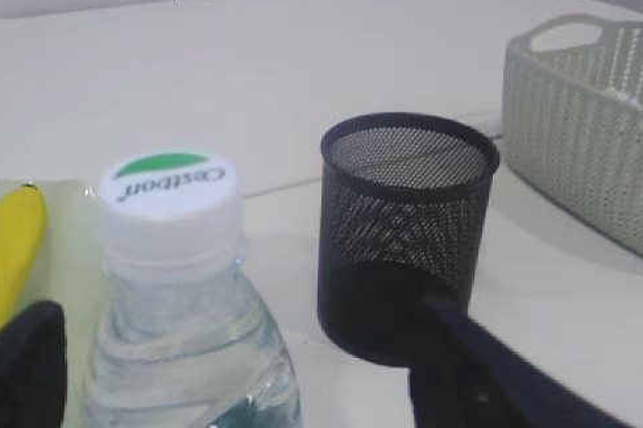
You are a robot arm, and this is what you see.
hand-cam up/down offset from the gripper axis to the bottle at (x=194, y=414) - 3 centimetres down
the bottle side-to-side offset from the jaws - 1 centimetre left
